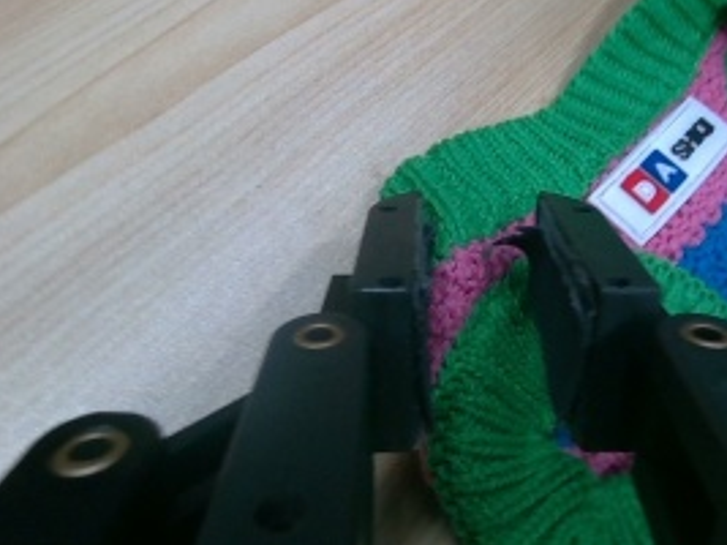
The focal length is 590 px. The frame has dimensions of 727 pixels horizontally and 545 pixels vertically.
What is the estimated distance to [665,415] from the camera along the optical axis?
0.211 ft

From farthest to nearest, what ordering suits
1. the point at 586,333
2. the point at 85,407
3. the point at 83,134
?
the point at 83,134 → the point at 85,407 → the point at 586,333

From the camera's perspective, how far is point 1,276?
11.2 centimetres

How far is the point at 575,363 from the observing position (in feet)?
0.25

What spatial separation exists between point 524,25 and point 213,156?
0.266 feet

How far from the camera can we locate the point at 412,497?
93 millimetres

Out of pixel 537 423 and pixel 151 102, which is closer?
pixel 537 423

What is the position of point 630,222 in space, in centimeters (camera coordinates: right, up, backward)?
(4.8, 0.9, -10.2)

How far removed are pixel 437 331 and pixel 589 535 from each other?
0.119ft

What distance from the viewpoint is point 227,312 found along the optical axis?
110mm

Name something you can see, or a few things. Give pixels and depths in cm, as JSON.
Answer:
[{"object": "white label", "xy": [676, 167], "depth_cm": 10.7}]

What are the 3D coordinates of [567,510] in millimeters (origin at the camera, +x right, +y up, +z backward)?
(29, -34, -82)

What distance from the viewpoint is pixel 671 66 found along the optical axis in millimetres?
123

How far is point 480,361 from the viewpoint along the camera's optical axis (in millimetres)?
92

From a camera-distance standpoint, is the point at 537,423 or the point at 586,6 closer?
the point at 537,423

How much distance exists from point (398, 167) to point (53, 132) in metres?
0.07

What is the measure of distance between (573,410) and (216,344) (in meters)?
0.06

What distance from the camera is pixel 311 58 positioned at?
5.28 inches
